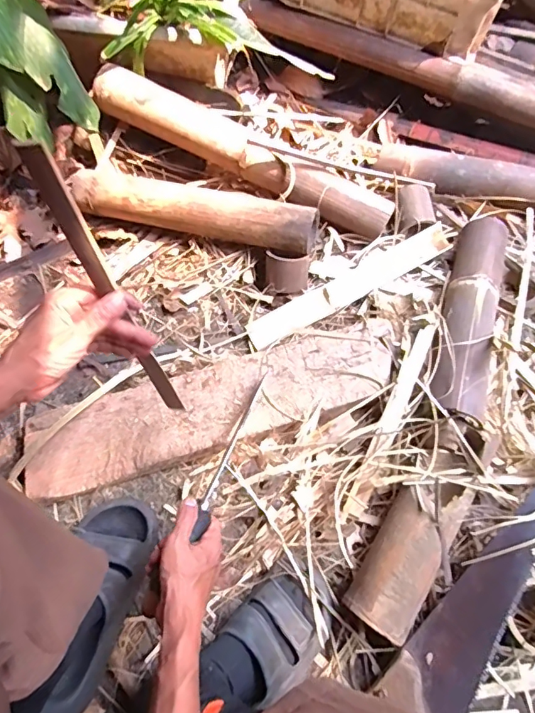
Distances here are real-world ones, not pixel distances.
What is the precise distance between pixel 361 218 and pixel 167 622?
0.663 meters

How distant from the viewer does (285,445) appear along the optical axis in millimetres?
685

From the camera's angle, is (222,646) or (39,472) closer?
(222,646)

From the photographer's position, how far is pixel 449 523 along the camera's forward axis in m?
0.597

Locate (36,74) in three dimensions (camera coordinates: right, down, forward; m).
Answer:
(-0.359, -0.439, 0.752)

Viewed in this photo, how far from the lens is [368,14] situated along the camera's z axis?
0.897 m

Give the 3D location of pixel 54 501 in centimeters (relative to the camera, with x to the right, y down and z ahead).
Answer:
(-29.1, 19.9, 66.1)

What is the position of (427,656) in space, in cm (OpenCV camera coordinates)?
(19.0, 35.6, 57.2)

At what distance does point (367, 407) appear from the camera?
2.359 feet

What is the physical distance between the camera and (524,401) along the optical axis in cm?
72.1

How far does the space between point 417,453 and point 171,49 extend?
803mm

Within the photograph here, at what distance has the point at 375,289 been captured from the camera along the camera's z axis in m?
0.802

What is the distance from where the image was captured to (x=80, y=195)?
862mm

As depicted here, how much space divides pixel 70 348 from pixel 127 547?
319 mm

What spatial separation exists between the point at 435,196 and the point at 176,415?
62.1cm

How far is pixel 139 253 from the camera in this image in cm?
86.7

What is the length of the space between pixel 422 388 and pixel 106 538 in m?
0.470

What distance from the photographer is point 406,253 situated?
82.7cm

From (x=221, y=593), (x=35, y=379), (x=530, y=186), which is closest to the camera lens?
(x=35, y=379)

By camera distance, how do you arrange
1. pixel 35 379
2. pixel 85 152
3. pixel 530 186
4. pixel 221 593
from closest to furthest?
pixel 35 379 → pixel 221 593 → pixel 530 186 → pixel 85 152

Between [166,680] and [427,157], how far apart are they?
0.866 m

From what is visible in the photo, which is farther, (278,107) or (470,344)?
(278,107)

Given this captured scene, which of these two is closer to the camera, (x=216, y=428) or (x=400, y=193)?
(x=216, y=428)
